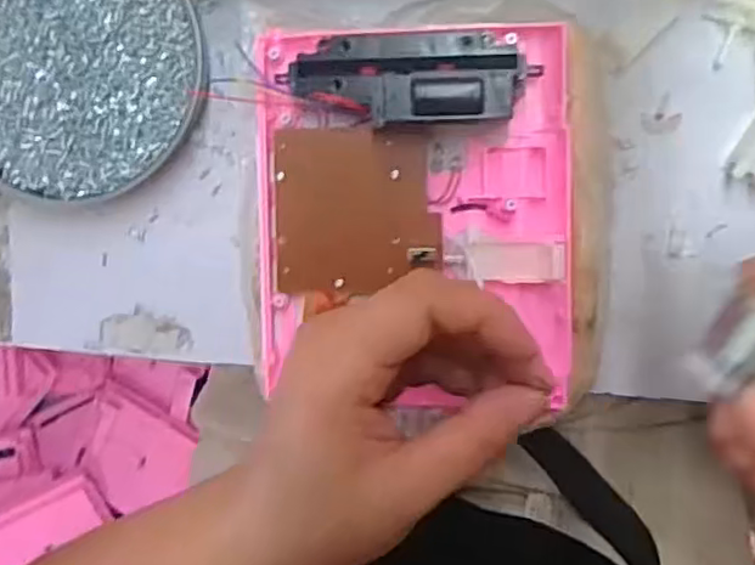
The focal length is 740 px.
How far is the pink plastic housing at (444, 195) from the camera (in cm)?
31.0
